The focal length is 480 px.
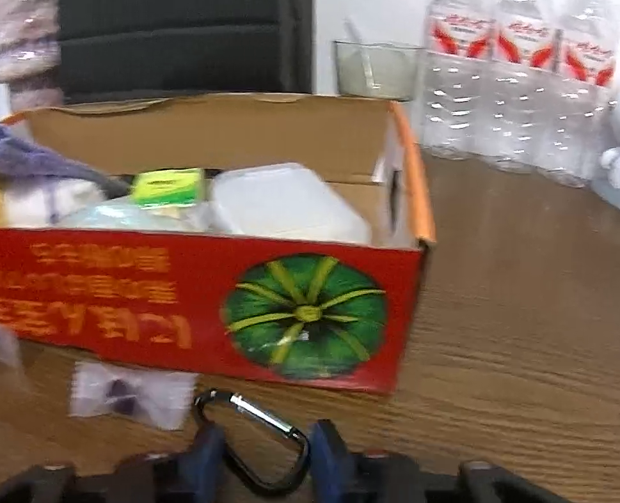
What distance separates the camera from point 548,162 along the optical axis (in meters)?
0.446

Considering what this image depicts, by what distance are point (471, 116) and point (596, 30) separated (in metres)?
0.162

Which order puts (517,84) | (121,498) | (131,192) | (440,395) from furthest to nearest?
(517,84), (131,192), (440,395), (121,498)

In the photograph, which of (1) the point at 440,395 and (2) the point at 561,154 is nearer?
(1) the point at 440,395

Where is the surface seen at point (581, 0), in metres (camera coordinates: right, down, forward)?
(0.262, -0.250, 0.356)

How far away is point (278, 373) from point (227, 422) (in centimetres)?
2.8

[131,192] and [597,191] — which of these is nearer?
[131,192]

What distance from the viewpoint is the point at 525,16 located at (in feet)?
1.216

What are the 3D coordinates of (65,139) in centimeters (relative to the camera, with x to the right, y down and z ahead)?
(-21.8, -10.9, 38.6)

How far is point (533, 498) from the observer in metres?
0.071

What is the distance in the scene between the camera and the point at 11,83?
1.540 feet

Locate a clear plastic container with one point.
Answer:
[285,203]

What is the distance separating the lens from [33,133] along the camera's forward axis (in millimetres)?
384

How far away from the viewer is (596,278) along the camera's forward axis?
282 millimetres

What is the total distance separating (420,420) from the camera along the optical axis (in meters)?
0.179

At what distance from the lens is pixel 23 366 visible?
192 millimetres

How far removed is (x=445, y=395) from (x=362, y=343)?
0.169ft

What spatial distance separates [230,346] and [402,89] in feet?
1.139
